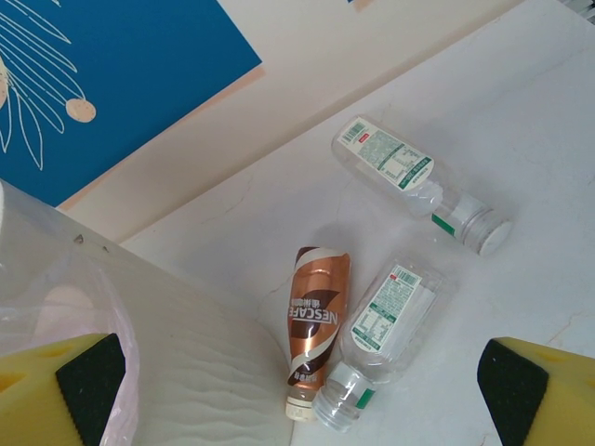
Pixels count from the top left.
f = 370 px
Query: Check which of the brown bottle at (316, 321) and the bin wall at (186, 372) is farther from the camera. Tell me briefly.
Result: The brown bottle is farther.
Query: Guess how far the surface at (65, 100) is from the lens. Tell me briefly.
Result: Its depth is about 456 millimeters.
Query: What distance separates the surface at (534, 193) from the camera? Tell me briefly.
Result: Maybe 345 millimeters.
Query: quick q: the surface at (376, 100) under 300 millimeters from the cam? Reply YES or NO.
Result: NO
